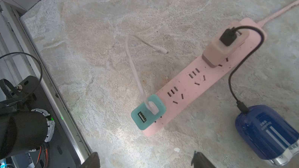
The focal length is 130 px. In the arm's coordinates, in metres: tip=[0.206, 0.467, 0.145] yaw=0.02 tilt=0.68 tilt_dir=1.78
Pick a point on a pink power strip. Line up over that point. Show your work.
Pink power strip: at (196, 82)
Where the gripper would land: (157, 133)
Gap right in the image ≈ 0.061 m
Gap up in the image ≈ 0.073 m
Image right, in the arm's axes = (cos(yaw), sin(yaw)) = (cos(0.02), sin(0.02)) = (1.000, 0.020)
Image up, in the arm's axes = (-sin(yaw), cos(yaw)) = (-0.020, 1.000)
Move = gap right × image right + gap up × image up = 0.061 × (1.000, 0.020) + 0.073 × (-0.020, 1.000) = (0.060, 0.074) m
Target = tip + move = (0.206, 0.467) + (0.060, 0.074) = (0.266, 0.541) m
Distance to move = √(0.060² + 0.074²) = 0.095 m
Lined up to begin with (within 0.02 m)? 0.095 ≥ 0.02, so no
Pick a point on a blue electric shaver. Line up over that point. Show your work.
Blue electric shaver: at (265, 133)
Where the gripper would land: (157, 133)
Gap right in the image ≈ 0.144 m
Gap up in the image ≈ 0.007 m
Image right, in the arm's axes = (cos(yaw), sin(yaw)) = (cos(0.02), sin(0.02)) = (1.000, 0.020)
Image up, in the arm's axes = (-sin(yaw), cos(yaw)) = (-0.020, 1.000)
Move = gap right × image right + gap up × image up = 0.144 × (1.000, 0.020) + 0.007 × (-0.020, 1.000) = (0.144, 0.010) m
Target = tip + move = (0.206, 0.467) + (0.144, 0.010) = (0.350, 0.477) m
Distance to move = √(0.144² + 0.010²) = 0.144 m
Lined up to begin with (within 0.02 m)? 0.144 ≥ 0.02, so no
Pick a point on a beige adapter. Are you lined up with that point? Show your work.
Beige adapter: at (223, 48)
Where the gripper would land: (157, 133)
Gap right in the image ≈ 0.083 m
Gap up in the image ≈ 0.100 m
Image right, in the arm's axes = (cos(yaw), sin(yaw)) = (cos(0.02), sin(0.02)) = (1.000, 0.020)
Image up, in the arm's axes = (-sin(yaw), cos(yaw)) = (-0.020, 1.000)
Move = gap right × image right + gap up × image up = 0.083 × (1.000, 0.020) + 0.100 × (-0.020, 1.000) = (0.081, 0.102) m
Target = tip + move = (0.206, 0.467) + (0.081, 0.102) = (0.287, 0.569) m
Distance to move = √(0.081² + 0.102²) = 0.130 m
Lined up (within 0.02 m)? 0.130 ≥ 0.02, so no
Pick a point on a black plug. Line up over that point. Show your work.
Black plug: at (228, 36)
Where the gripper would land: (157, 133)
Gap right in the image ≈ 0.084 m
Gap up in the image ≈ 0.106 m
Image right, in the arm's axes = (cos(yaw), sin(yaw)) = (cos(0.02), sin(0.02)) = (1.000, 0.020)
Image up, in the arm's axes = (-sin(yaw), cos(yaw)) = (-0.020, 1.000)
Move = gap right × image right + gap up × image up = 0.084 × (1.000, 0.020) + 0.106 × (-0.020, 1.000) = (0.082, 0.108) m
Target = tip + move = (0.206, 0.467) + (0.082, 0.108) = (0.288, 0.575) m
Distance to move = √(0.082² + 0.108²) = 0.136 m
Lined up to begin with (within 0.02 m)? 0.136 ≥ 0.02, so no
